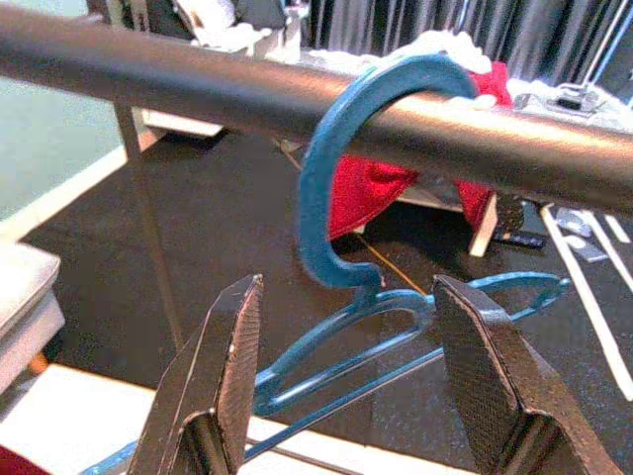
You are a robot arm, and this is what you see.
1. the depth at point (226, 332)?
about 8.1 centimeters
2. Point (63, 404) from point (115, 389), distance?
about 10.5 centimeters
3. What's the length of the vector from point (226, 332) to point (564, 416)?
about 6.1 centimeters
4. Check if point (488, 228) is closer to camera than point (115, 389). Return a boolean.
false
